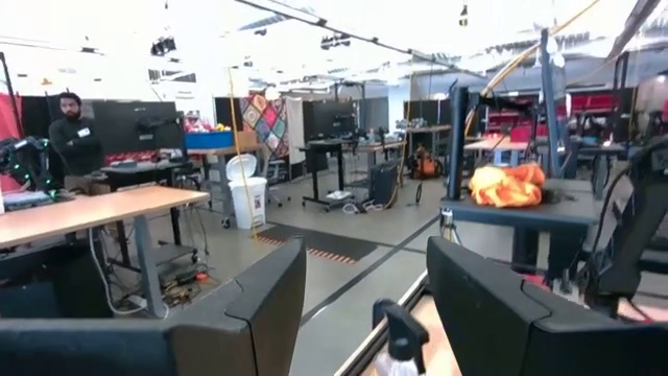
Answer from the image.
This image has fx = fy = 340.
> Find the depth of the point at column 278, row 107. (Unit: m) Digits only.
5.65
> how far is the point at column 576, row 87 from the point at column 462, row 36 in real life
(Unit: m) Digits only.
1.74
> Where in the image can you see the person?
column 75, row 140
